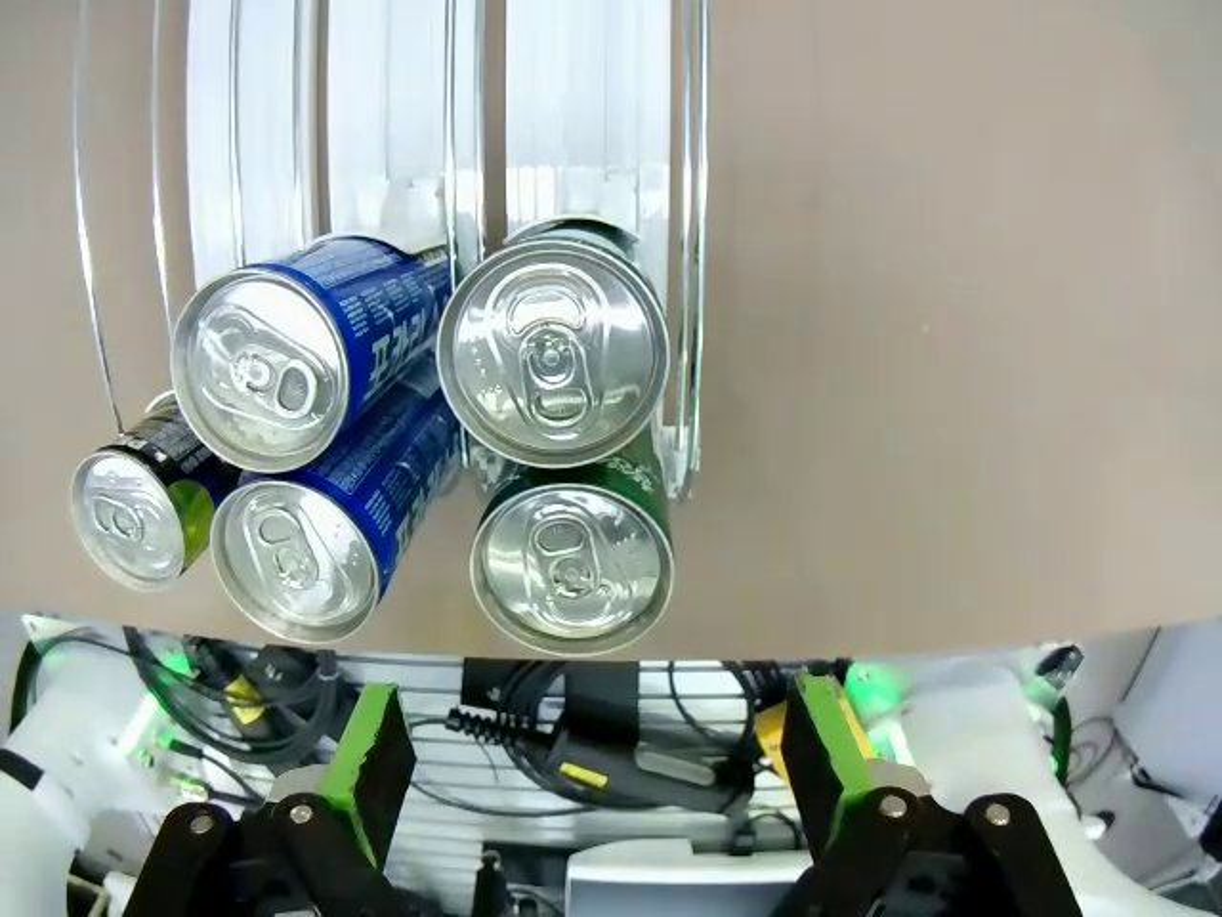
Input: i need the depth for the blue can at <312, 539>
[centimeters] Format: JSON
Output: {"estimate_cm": 16.9}
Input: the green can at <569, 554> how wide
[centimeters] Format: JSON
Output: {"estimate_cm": 5.0}
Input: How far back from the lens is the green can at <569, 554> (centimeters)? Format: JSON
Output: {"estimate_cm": 16.9}
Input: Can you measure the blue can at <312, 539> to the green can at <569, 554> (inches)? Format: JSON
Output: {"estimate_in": 2.7}
